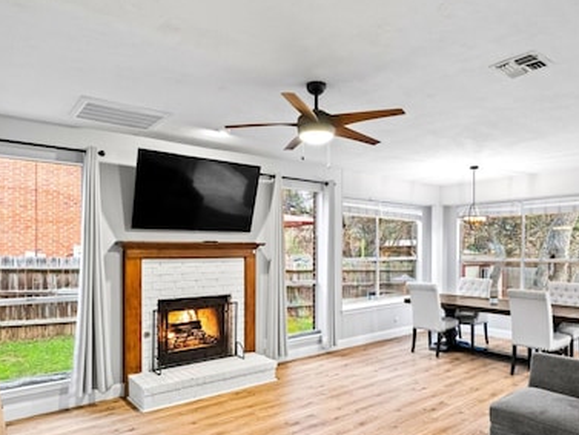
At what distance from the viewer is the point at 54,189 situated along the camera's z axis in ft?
14.5

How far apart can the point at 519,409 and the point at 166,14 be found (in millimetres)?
3021

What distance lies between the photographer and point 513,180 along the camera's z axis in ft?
22.5

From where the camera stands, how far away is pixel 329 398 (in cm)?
416

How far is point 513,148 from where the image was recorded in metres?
4.96

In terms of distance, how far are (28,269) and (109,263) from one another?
2.23 ft

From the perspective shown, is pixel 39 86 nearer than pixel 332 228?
Yes

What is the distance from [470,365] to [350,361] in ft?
4.79

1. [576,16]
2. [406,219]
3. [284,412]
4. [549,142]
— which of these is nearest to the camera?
[576,16]

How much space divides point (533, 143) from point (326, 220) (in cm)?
267

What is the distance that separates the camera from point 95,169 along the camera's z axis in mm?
4256

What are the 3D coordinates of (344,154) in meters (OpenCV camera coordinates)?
(0.67, -0.73, 5.43)

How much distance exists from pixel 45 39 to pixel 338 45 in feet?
5.22

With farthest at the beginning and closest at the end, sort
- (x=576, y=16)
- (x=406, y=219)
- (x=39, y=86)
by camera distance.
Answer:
(x=406, y=219), (x=39, y=86), (x=576, y=16)

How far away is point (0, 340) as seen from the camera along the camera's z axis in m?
3.98

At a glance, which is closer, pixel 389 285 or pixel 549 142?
pixel 549 142

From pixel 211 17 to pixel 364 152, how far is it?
3224mm

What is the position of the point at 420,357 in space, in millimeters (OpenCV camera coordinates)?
(1719, 1849, 5681)

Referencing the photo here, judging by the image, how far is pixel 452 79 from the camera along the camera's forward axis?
3033mm

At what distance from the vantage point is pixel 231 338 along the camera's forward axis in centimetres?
504

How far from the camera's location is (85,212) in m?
4.18

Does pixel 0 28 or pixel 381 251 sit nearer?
pixel 0 28

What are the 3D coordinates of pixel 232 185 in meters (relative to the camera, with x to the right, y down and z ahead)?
(-0.62, -0.33, 5.01)
